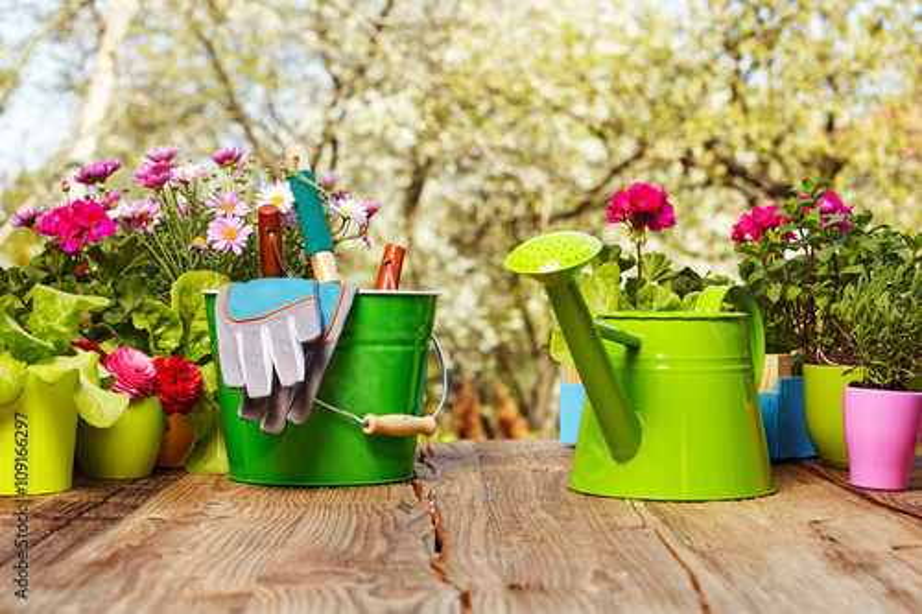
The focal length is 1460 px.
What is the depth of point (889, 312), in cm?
142.6
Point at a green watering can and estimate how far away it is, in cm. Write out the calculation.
Location: (659, 386)
Endpoints: (539, 236), (747, 496)
Size in the image = √((747 - 539)² + (496 - 236)²) = 333 px
Physical size ≈ 31.8 cm
Distance from the camera = focal length · physical size / size in the image = 1460 · 31.8 / 333 = 139.4 cm
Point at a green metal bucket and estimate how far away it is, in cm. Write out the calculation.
Location: (351, 388)
Endpoints: (248, 482), (437, 295)
Size in the image = √((437 - 248)² + (482 - 295)²) = 266 px
Physical size ≈ 26.5 cm
Distance from the camera = focal length · physical size / size in the image = 1460 · 26.5 / 266 = 145.5 cm
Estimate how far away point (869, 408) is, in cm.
142.4
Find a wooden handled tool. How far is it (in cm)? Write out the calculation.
Location: (310, 216)
Endpoints: (292, 146), (329, 283)
Size in the image = √((329 - 292)² + (283 - 146)²) = 142 px
Physical size ≈ 14.5 cm
Distance from the camera = focal length · physical size / size in the image = 1460 · 14.5 / 142 = 149.1 cm
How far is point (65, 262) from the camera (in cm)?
161.2
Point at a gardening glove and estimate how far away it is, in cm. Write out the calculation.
Location: (321, 347)
Endpoints: (295, 423), (343, 284)
Size in the image = √((343 - 295)² + (423 - 284)²) = 147 px
Physical size ≈ 14.0 cm
Distance from the camera = focal length · physical size / size in the image = 1460 · 14.0 / 147 = 139.0 cm
